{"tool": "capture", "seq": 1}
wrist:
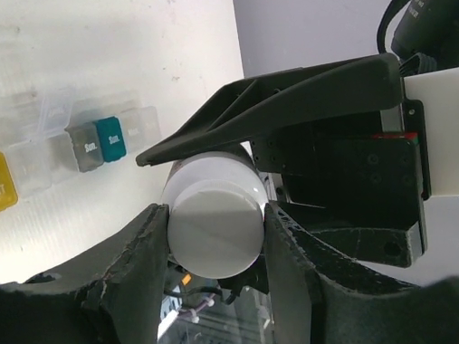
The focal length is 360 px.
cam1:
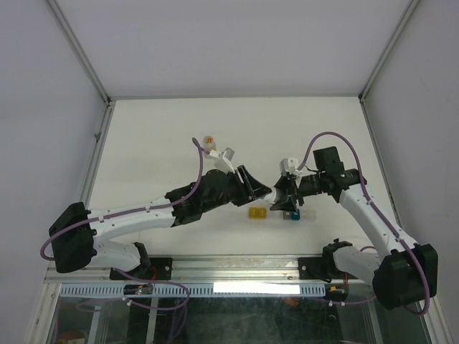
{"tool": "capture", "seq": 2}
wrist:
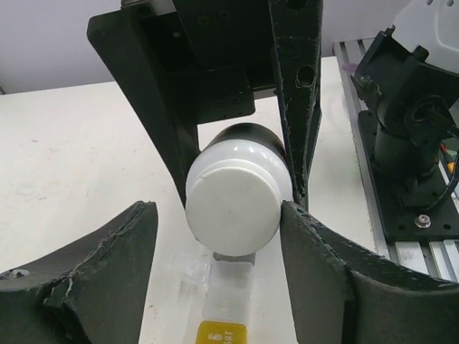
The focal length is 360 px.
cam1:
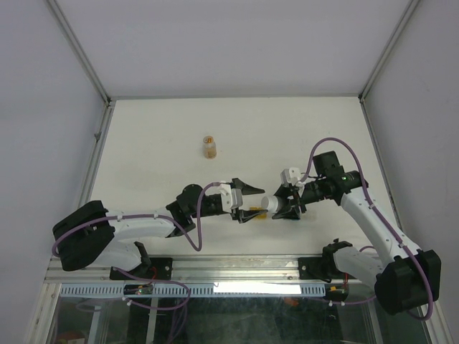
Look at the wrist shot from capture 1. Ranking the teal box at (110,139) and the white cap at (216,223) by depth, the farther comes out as the teal box.
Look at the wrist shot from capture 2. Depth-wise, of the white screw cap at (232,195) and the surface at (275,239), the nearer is the white screw cap at (232,195).
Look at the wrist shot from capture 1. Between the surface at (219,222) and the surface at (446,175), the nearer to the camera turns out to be the surface at (219,222).
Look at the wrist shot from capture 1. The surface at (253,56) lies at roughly 640 mm from the camera.
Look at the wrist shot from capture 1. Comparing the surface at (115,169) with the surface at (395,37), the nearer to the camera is the surface at (395,37).
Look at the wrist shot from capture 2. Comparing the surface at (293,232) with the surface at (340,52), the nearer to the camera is the surface at (293,232).
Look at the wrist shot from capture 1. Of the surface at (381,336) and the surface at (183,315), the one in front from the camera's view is the surface at (381,336).
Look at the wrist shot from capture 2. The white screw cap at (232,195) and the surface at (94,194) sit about 367 mm from each other.
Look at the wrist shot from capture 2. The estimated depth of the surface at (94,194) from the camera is 462 mm.
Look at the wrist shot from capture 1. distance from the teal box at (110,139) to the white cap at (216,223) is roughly 217 mm
